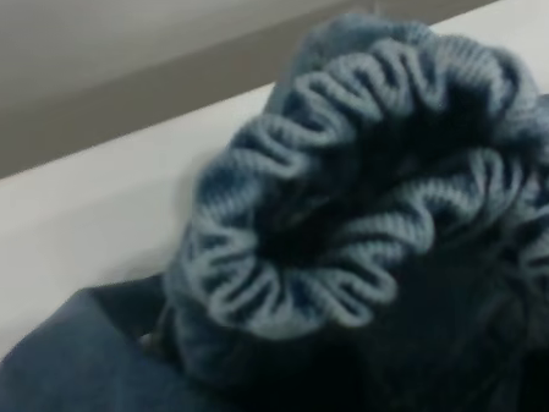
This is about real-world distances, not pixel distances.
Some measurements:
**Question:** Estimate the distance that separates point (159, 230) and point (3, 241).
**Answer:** The 3D distance between point (159, 230) and point (3, 241) comes to 64 millimeters.

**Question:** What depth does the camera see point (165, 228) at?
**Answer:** Point (165, 228) has a depth from the camera of 340 millimeters.

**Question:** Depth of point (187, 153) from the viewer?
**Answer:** The distance between the camera and point (187, 153) comes out to 353 millimeters.

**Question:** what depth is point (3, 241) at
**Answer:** In camera coordinates, point (3, 241) has a depth of 322 millimeters.

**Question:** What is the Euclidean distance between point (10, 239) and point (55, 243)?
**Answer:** In the real scene, point (10, 239) and point (55, 243) are separated by 18 millimeters, point to point.

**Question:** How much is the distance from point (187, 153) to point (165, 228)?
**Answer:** The direct distance between point (187, 153) and point (165, 228) works out to 38 millimeters.

